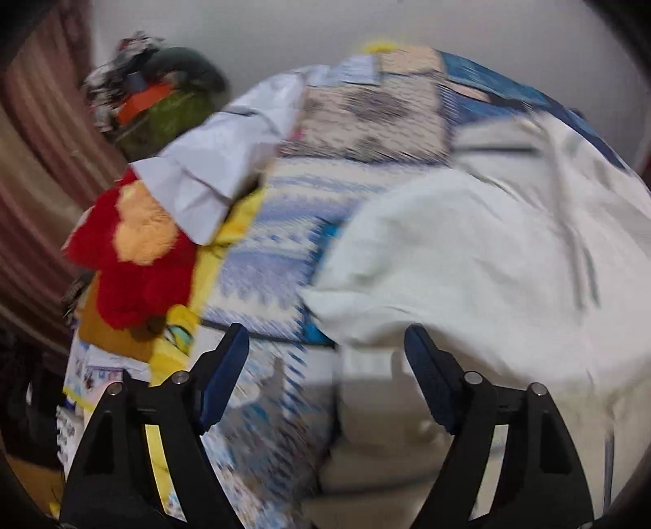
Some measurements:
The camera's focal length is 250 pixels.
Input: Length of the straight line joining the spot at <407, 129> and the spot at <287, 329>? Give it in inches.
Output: Around 12.1 inches.
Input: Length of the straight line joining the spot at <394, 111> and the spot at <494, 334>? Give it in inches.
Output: Around 13.4 inches.
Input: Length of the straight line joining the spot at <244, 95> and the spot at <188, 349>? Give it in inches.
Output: Around 22.7 inches.
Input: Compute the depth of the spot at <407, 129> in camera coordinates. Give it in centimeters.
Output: It's 30.8 centimeters away.
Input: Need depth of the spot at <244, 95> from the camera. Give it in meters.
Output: Around 0.487 meters.
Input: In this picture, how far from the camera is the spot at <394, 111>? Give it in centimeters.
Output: Depth: 32.4 centimeters.
